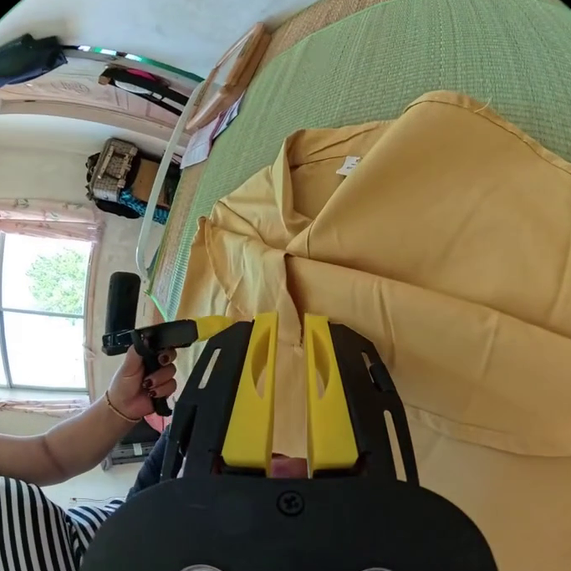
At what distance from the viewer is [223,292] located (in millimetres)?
340

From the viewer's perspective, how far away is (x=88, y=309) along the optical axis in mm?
2162

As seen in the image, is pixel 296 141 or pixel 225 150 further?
pixel 225 150

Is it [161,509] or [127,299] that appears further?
[127,299]

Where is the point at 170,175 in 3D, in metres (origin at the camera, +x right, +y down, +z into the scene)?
(-1.030, -1.011, 1.901)

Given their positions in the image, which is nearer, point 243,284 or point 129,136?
point 243,284

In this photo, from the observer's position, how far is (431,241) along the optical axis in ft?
0.416

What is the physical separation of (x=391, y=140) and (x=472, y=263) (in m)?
0.089

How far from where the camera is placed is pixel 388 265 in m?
0.145

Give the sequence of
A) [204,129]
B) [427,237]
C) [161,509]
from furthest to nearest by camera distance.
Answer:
[204,129] > [427,237] > [161,509]

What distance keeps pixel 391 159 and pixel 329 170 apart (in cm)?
10.9

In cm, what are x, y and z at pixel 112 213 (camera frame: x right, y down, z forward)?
(-183.6, -82.9, 211.3)

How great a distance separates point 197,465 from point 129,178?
2.337 metres

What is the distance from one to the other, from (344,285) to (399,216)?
0.189 feet

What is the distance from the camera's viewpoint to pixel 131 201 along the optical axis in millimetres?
1838

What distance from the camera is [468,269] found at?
10.9cm

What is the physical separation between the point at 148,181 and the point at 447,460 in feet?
7.990

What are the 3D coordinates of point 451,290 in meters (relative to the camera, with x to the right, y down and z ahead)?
(0.095, 0.000, 0.115)

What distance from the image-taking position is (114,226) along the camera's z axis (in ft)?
7.135

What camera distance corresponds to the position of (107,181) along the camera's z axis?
1.527 meters

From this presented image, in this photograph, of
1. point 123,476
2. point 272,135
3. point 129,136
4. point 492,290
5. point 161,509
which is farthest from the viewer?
point 123,476

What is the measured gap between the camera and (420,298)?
0.114m

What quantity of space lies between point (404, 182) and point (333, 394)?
134mm
